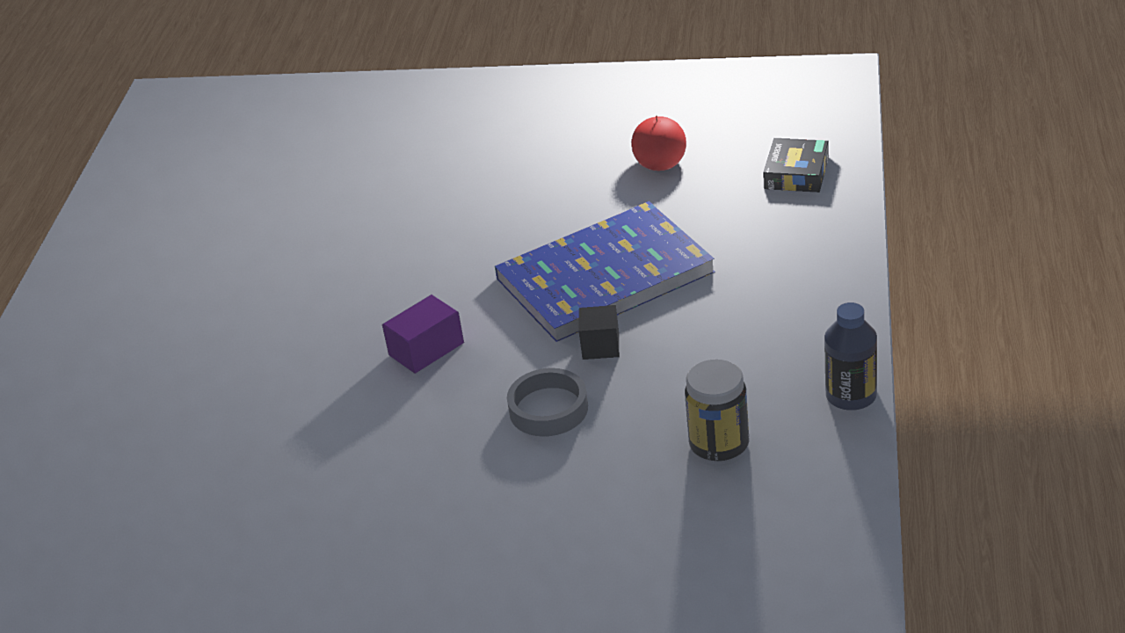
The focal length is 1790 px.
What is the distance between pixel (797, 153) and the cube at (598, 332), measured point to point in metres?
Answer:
0.45 metres
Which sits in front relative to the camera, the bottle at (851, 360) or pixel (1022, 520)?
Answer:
the bottle at (851, 360)
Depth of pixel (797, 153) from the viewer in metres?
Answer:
2.38 metres
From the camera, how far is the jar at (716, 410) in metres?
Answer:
1.92 metres
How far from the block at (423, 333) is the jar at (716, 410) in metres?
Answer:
0.40 metres
